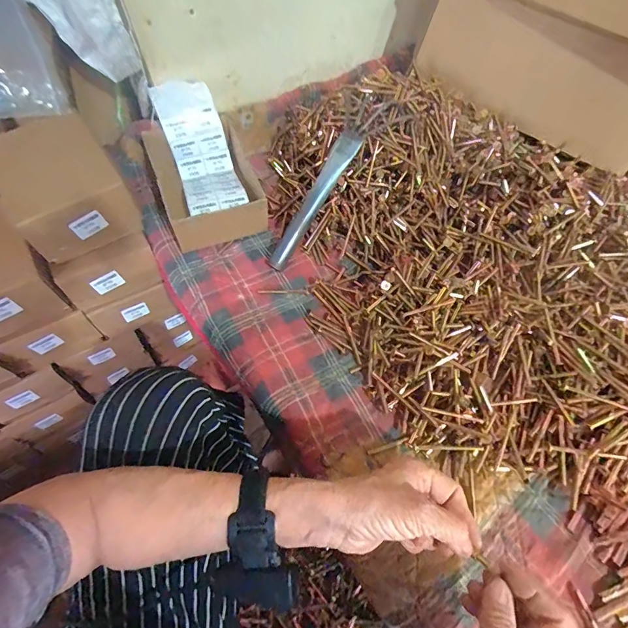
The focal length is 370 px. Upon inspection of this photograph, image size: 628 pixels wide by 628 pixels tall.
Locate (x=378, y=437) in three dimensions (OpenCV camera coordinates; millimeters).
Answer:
(71, 136, 412)

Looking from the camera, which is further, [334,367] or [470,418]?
[334,367]

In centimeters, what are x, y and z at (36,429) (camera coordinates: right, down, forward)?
(-51.2, 21.3, 68.7)

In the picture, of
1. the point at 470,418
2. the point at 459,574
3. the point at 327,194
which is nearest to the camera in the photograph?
the point at 459,574

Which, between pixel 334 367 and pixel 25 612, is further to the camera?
pixel 334 367

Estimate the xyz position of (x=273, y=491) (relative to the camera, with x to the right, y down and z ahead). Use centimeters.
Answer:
(-3.2, 13.9, 29.2)

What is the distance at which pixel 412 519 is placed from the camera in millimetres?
271

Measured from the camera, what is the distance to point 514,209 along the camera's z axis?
55.3 cm

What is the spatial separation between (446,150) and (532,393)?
38.6 cm

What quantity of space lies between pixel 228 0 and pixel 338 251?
1.275ft

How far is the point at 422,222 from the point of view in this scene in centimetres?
57.0

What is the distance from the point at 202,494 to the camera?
0.291 meters

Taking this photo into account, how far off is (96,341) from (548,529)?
2.208ft

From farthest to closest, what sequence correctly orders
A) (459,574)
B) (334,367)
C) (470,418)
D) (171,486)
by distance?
(334,367) > (470,418) > (459,574) > (171,486)

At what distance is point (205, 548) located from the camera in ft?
0.971

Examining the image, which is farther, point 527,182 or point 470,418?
point 527,182

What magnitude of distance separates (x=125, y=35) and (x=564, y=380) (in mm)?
655

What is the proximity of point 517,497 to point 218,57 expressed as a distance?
2.319 ft

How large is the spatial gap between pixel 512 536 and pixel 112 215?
1.930 feet

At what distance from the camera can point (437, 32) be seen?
25.22 inches

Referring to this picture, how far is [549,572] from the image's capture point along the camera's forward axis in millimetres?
344

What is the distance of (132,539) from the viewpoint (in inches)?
10.92

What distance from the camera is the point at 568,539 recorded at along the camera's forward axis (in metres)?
0.361
